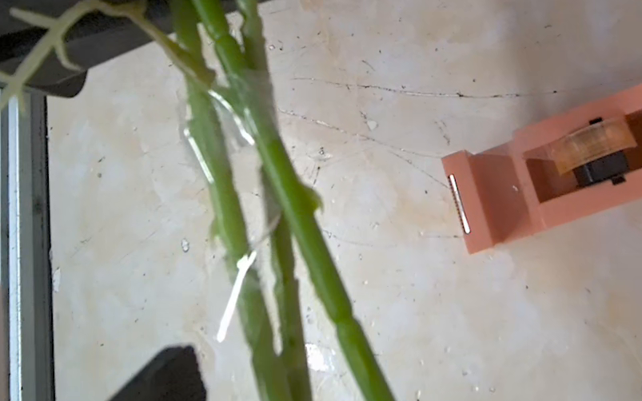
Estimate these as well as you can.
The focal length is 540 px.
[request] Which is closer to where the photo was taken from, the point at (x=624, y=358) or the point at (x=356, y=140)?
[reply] point at (x=624, y=358)
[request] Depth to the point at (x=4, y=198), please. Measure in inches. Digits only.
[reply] 17.7
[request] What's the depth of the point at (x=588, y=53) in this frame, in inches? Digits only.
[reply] 10.8
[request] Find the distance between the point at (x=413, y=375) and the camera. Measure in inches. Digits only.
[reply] 12.4
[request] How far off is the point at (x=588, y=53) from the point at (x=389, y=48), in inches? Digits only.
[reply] 4.7
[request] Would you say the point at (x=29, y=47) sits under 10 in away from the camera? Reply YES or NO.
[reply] YES
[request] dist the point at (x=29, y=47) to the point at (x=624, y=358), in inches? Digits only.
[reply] 11.0
